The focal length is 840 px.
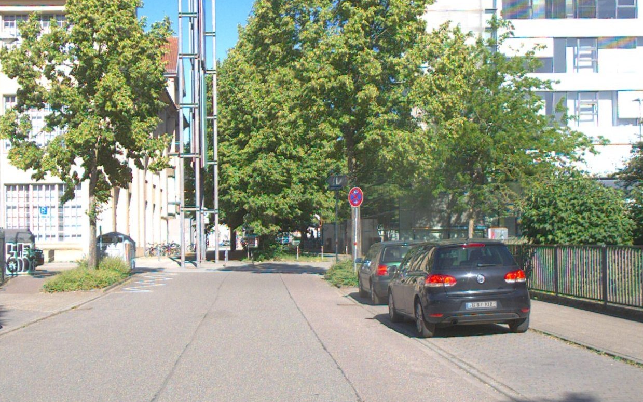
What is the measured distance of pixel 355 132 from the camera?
29.2 metres

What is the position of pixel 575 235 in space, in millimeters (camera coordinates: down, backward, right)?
(731, -18969, 5641)

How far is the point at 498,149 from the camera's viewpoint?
49.3 meters

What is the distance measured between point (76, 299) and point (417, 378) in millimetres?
15378

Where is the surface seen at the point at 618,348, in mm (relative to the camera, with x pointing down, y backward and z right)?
(1817, -10986, 3826)

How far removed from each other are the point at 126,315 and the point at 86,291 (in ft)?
26.6

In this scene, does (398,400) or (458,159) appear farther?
(458,159)

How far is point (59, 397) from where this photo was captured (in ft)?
27.0

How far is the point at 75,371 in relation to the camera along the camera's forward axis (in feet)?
32.7

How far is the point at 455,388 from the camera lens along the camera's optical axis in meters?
8.76

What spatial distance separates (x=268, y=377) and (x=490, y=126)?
4045 centimetres

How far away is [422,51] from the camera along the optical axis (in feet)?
89.7

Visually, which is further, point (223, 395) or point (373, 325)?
point (373, 325)

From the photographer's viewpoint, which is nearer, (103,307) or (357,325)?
(357,325)

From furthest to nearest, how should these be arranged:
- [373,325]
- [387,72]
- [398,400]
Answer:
1. [387,72]
2. [373,325]
3. [398,400]

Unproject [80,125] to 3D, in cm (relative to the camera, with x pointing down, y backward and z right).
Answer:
(-240, -2777, -808)

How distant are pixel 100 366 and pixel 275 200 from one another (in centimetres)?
3914

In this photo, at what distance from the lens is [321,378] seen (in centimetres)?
936

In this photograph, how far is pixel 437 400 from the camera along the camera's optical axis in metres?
8.15

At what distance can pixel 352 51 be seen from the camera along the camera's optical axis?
25.8 metres

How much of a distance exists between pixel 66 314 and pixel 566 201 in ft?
38.3

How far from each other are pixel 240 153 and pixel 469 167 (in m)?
14.4

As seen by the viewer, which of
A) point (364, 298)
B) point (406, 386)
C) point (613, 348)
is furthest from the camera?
point (364, 298)
